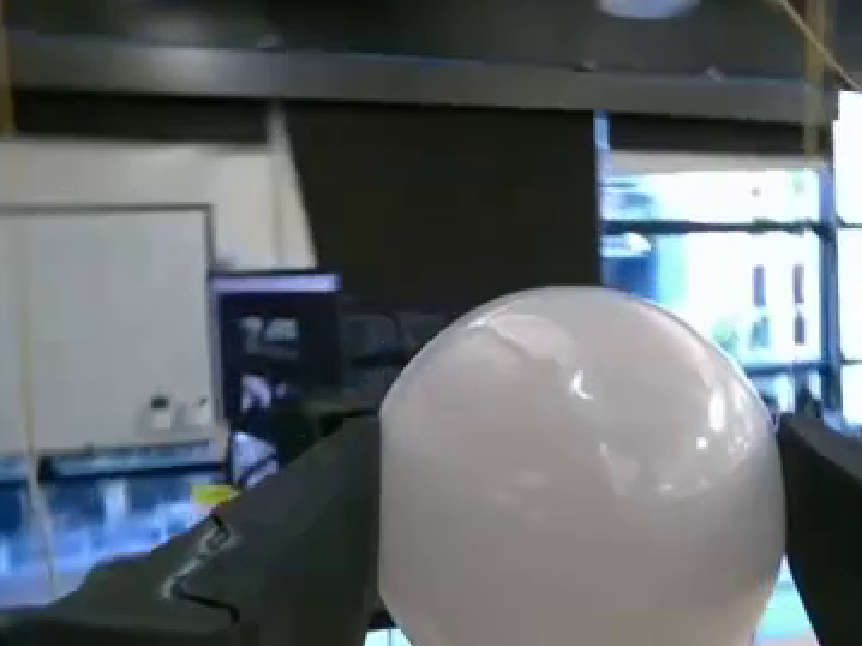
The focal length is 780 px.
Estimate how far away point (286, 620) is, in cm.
7.1
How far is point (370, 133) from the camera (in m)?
3.541
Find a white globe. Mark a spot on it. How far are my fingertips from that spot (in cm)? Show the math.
Where the fingertips would meet: at (587, 447), depth ≈ 10.9 cm
White globe: at (584, 493), depth ≈ 9.0 cm
Ahead = object depth − fingertip depth = 9.0 − 10.9 = -1.9 cm
Right of the fingertips ≈ -0.2 cm
Down from the fingertips ≈ 0.2 cm
Straight-line distance = √(ahead² + right² + down²) = √((-1.9)² + (-0.2)² + 0.2²) = 1.9 cm
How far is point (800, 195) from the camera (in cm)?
437.5
